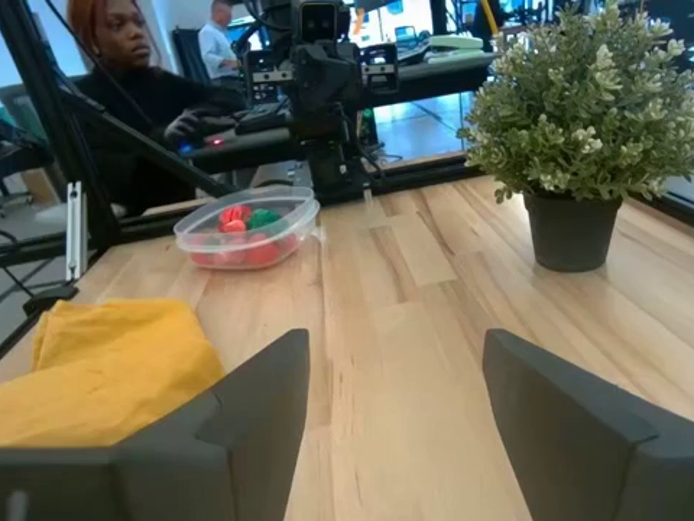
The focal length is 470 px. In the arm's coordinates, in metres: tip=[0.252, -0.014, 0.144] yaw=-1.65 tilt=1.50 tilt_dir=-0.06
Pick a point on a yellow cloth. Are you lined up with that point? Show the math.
Yellow cloth: pixel (126, 362)
Where the gripper would land if lowered vertically: below the picture
Error right in the picture ≈ -0.216 m
Error up in the picture ≈ 0.204 m
Picture right, in the arm's axes = (cos(yaw), sin(yaw)) = (cos(-1.65), sin(-1.65)) = (-0.079, -0.997)
Picture up, in the arm's axes = (-sin(yaw), cos(yaw)) = (0.997, -0.079)
Move = error right * picture right + error up * picture up = -0.216 * (-0.079, -0.997) + 0.204 * (0.997, -0.079) = (0.220, 0.199) m
Target = tip + move = (0.252, -0.014) + (0.220, 0.199) = (0.472, 0.185) m
Length of the move = sqrt(0.220^2 + 0.199^2) = 0.297 m
Lined up (within 0.02 m)? 0.297 >= 0.02, so no
